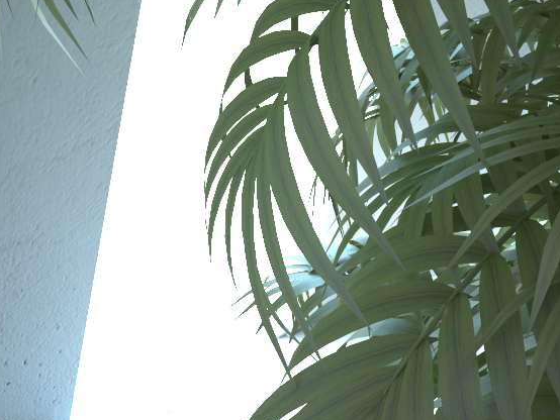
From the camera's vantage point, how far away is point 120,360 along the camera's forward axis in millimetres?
2656

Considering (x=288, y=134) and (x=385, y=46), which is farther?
(x=288, y=134)

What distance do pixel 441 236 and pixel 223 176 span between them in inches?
4.2

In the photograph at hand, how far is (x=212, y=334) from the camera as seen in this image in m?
2.77

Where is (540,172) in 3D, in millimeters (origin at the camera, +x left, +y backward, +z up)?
(-103, -350, 15)

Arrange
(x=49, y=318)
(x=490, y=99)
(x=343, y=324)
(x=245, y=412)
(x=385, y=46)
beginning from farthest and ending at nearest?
(x=245, y=412) > (x=49, y=318) > (x=490, y=99) > (x=343, y=324) > (x=385, y=46)

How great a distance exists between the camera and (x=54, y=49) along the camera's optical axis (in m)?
1.37

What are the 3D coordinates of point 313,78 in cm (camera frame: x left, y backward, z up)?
(-8, -220, 33)

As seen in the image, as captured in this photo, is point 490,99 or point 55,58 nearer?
point 490,99

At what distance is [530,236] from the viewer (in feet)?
1.32

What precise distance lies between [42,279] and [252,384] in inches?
33.7

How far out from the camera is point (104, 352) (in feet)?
8.84

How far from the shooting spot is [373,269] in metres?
0.41

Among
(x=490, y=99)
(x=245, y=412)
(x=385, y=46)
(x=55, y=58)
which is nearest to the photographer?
(x=385, y=46)

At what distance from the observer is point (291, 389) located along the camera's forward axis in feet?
1.31

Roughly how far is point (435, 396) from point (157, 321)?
2233 millimetres

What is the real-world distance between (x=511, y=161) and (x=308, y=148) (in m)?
0.11

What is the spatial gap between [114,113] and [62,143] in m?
0.10

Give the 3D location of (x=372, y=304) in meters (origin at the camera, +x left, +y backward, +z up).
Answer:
(-0.04, -0.39, -0.04)

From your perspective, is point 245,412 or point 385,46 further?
point 245,412

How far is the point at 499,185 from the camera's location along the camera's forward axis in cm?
42

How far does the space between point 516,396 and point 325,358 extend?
8 centimetres

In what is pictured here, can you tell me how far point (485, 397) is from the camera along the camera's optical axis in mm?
383
